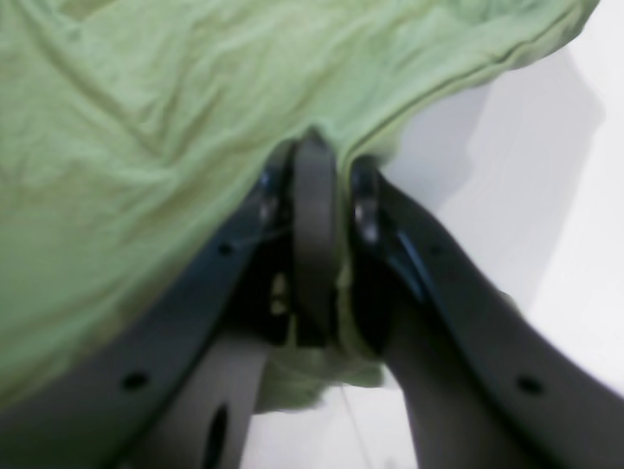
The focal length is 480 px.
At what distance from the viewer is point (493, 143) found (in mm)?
273

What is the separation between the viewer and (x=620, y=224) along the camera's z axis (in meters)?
0.25

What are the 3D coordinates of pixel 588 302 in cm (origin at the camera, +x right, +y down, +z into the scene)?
(15.3, 3.7, 25.8)

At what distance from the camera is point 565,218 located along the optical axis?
261 mm

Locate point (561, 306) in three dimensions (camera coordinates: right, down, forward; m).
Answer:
(0.140, 0.040, 0.263)

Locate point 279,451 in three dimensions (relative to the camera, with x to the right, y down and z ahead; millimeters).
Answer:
(-21, 139, 314)

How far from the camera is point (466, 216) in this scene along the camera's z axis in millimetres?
278

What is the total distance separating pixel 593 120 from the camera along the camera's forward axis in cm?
25.6

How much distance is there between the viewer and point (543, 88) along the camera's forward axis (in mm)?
263

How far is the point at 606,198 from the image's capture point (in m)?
0.26

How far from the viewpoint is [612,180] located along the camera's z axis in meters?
0.25

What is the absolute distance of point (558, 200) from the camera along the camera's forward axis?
262 mm
